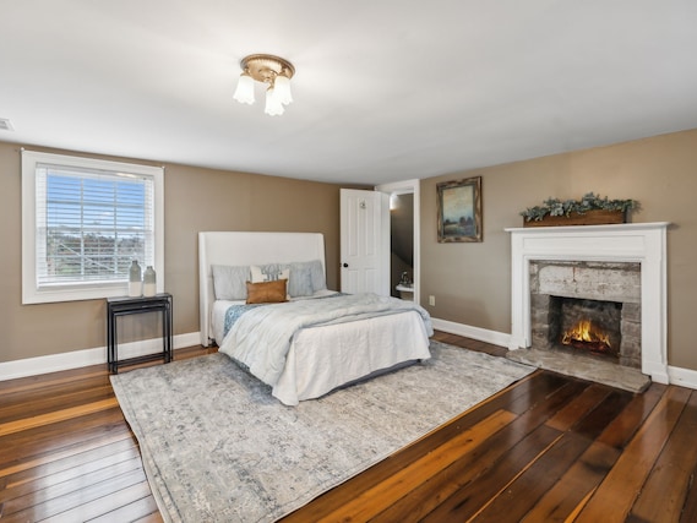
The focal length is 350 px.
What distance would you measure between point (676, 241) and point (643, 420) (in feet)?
5.39

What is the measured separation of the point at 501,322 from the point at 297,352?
2.72m

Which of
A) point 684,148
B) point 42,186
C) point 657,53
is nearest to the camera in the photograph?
point 657,53

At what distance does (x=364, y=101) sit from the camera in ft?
7.78

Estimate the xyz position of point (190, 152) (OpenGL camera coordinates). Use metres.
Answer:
(-1.63, 1.13, -3.67)

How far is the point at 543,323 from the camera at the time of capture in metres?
3.85

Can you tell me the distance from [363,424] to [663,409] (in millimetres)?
2257

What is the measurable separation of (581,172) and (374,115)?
2402mm

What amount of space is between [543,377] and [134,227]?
4517mm

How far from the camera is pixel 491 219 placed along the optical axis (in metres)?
4.32

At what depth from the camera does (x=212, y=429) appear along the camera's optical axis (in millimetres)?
2370

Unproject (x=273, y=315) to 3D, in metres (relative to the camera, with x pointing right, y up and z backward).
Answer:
(-0.67, -0.48, -3.16)

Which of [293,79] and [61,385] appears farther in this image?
[61,385]

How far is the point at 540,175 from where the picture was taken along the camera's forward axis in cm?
385

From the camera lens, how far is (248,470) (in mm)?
1931

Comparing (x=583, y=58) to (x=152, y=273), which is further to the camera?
(x=152, y=273)

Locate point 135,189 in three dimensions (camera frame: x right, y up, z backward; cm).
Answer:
(-238, 81, -399)

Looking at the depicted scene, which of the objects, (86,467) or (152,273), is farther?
(152,273)

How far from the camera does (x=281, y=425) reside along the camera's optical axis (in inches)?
95.0

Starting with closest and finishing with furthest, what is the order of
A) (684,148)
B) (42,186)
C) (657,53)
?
(657,53) → (684,148) → (42,186)

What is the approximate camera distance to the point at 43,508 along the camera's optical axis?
5.57 ft

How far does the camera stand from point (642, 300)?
124 inches

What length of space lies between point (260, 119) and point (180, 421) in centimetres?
229
